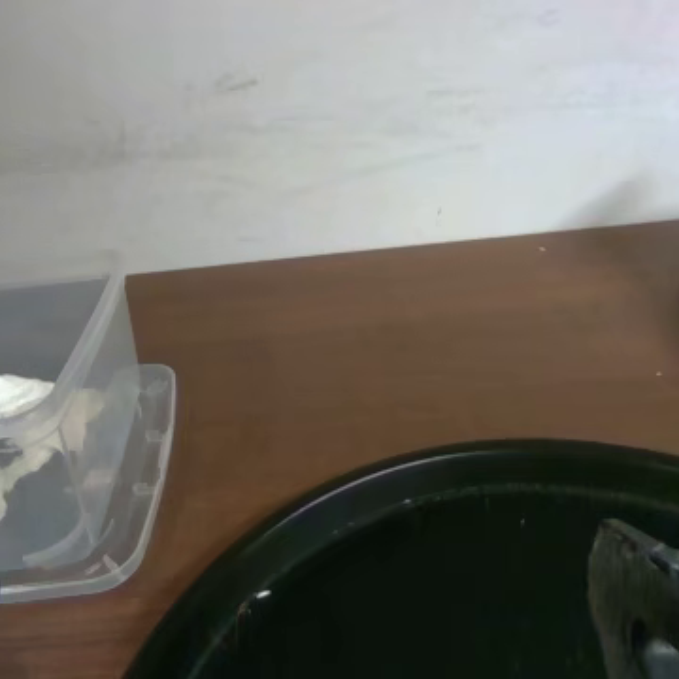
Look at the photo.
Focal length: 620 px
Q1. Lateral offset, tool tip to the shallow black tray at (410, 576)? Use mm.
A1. 54 mm right, roughly.

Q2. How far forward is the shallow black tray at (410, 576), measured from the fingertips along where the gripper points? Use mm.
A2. Looks like 138 mm.

